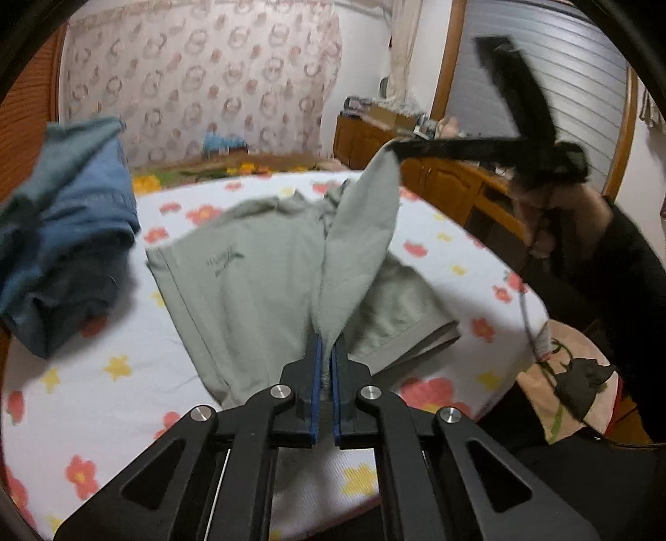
The spot at [255, 380] vs the spot at [415, 249], which is nearer the lens?
1) the spot at [415, 249] 2) the spot at [255, 380]
Answer: 2
Is the spot at [135, 408] less than 30 centimeters away from where the picture was taken?
1) Yes 2) No
Answer: 1
Which one is more distant from the lens: the spot at [327, 98] or the spot at [406, 167]?
1) the spot at [406, 167] 2) the spot at [327, 98]
Answer: 2
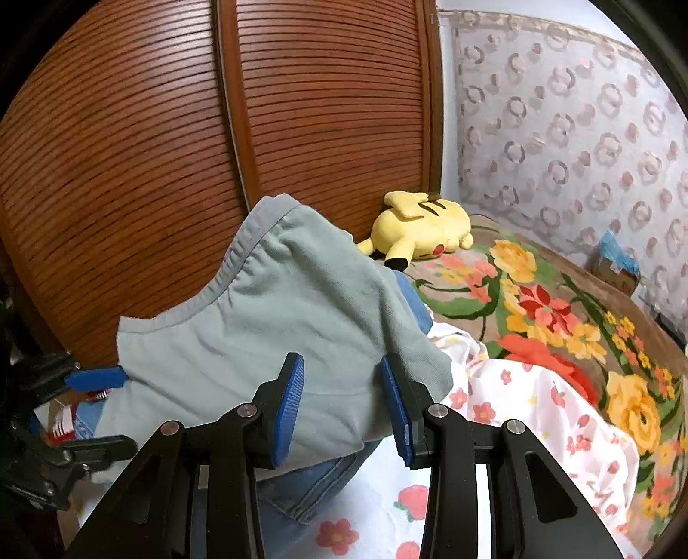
The spot at [338, 334] vs the spot at [487, 168], which is nearer the lens?
1) the spot at [338, 334] 2) the spot at [487, 168]
Answer: 1
Is the spot at [519, 256] less than 60 centimeters away from where the picture was taken?
1) Yes 2) No
Answer: 2
Which one is more distant from the lens: the spot at [117, 296] or the spot at [176, 412]?
1) the spot at [117, 296] 2) the spot at [176, 412]
Answer: 1
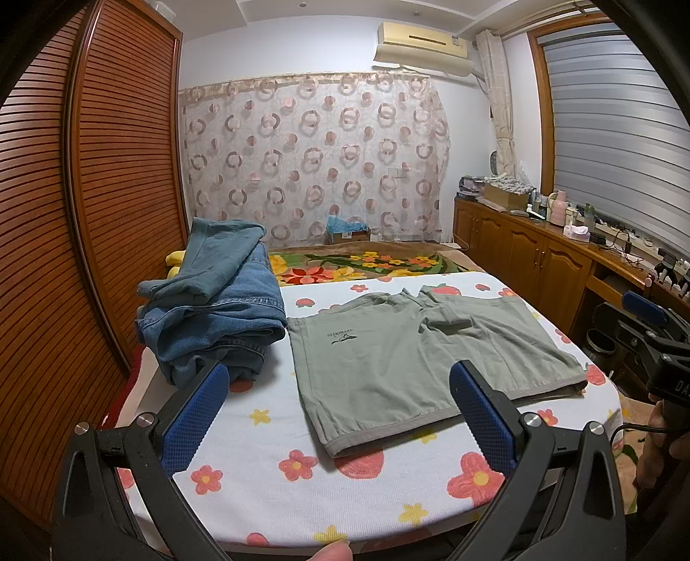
The spot at [346, 507] vs the spot at [418, 424], which is nearer the lens?
1) the spot at [418, 424] 2) the spot at [346, 507]
Answer: 2
Is the spot at [313, 108] less than 290 centimeters away from where the picture was taken?
1) No 2) Yes
Answer: 2
Which one is more distant from the lens: the spot at [236, 80] or the spot at [297, 416]?
1) the spot at [236, 80] 2) the spot at [297, 416]
Answer: 1
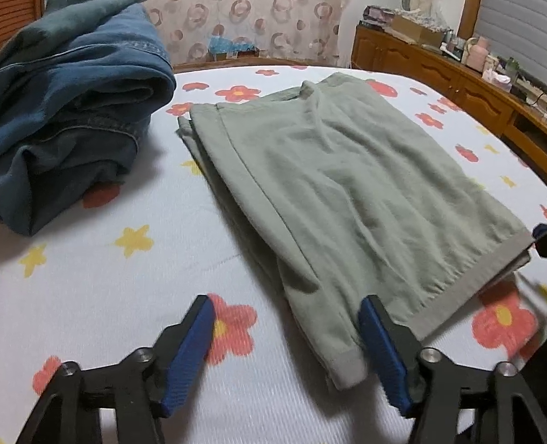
The spot at [230, 219] vs the spot at [366, 418], which is nearer the lens?
1) the spot at [366, 418] 2) the spot at [230, 219]
Answer: 1
Is the spot at [316, 284] less than 30 centimeters away from where the picture was taken?
1) Yes 2) No
Answer: 1
Which one is more distant from the lens: the spot at [141, 44] or the spot at [421, 109]?
1) the spot at [141, 44] 2) the spot at [421, 109]
Answer: 2
